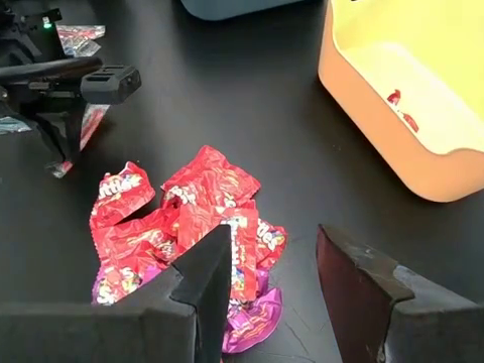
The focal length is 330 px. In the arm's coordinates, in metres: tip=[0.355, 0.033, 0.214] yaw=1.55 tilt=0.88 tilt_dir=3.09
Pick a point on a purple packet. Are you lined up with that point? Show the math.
Purple packet: at (254, 319)
Going straight down, the gripper lands at: (247, 318)
Offset right in the image ~ 0.006 m
Offset up in the image ~ 0.000 m
Image right, in the arm's axes = (cos(yaw), sin(yaw)) = (cos(1.55), sin(1.55)) = (0.021, 1.000)
Image up, in the arm's axes = (-sin(yaw), cos(yaw)) = (-1.000, 0.021)
Move = offset right * image right + offset up * image up = 0.006 * (0.021, 1.000) + 0.000 * (-1.000, 0.021) = (0.000, 0.006) m
Target = tip + move = (0.355, 0.033) + (0.000, 0.006) = (0.355, 0.039) m
Distance to move = sqrt(0.000**2 + 0.006**2) = 0.006 m
Lined up (within 0.02 m)? 0.006 < 0.02, so yes
